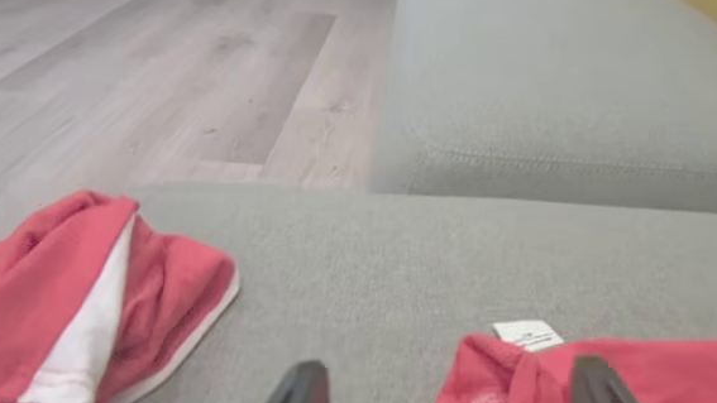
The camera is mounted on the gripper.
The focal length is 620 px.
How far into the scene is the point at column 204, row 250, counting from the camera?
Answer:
In this image, the depth of the point at column 204, row 250 is roughly 328 mm.
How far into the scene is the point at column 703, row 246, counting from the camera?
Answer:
In this image, the depth of the point at column 703, row 246 is roughly 374 mm.
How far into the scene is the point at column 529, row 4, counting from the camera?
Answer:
In this image, the depth of the point at column 529, row 4 is roughly 993 mm.
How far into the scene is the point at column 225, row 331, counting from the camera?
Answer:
In this image, the depth of the point at column 225, row 331 is roughly 306 mm.
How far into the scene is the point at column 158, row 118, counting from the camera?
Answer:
In this image, the depth of the point at column 158, row 118 is roughly 1539 mm.
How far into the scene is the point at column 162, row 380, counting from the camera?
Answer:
In this image, the depth of the point at column 162, row 380 is roughly 275 mm.
